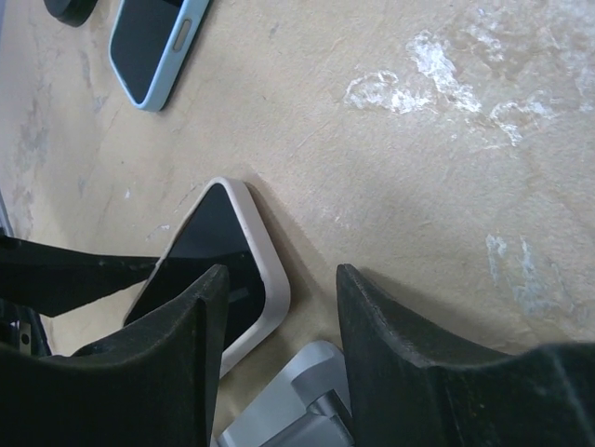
With respect to the gripper tips, the lateral displacement of the light-blue phone is 2.8 inches left.
